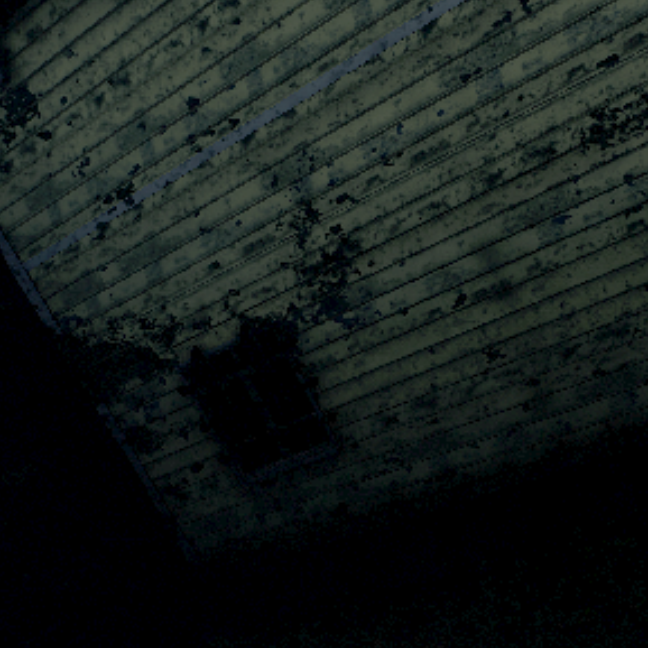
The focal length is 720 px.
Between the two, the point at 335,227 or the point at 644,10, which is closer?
the point at 644,10

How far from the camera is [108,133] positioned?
7948 mm

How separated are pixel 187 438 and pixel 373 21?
15.9 feet

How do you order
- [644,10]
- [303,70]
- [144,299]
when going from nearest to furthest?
[644,10] < [303,70] < [144,299]

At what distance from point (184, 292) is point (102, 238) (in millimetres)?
1052

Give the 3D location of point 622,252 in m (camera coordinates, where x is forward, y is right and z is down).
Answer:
(5.93, 2.57, -0.64)

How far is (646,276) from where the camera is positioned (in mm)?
5872

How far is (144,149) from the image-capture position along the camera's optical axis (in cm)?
782

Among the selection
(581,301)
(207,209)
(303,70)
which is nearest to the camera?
(581,301)

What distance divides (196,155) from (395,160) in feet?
6.70

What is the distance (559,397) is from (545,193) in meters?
1.87

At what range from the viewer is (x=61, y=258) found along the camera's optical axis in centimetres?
866

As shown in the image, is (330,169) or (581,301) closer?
(581,301)

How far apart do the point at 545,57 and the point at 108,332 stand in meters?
5.49

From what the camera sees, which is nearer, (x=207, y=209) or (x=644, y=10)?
(x=644, y=10)

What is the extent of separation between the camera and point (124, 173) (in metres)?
8.00

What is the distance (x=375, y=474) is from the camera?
760 cm

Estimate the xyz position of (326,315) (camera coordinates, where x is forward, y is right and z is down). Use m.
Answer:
(7.37, 0.07, -0.08)

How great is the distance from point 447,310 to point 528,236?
1036mm

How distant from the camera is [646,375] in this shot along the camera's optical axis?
6.06 m

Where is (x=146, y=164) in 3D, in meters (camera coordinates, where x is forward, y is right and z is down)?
(7.84, -1.65, -1.53)

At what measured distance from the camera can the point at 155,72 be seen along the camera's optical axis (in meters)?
7.53

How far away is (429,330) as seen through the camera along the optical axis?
22.7 feet
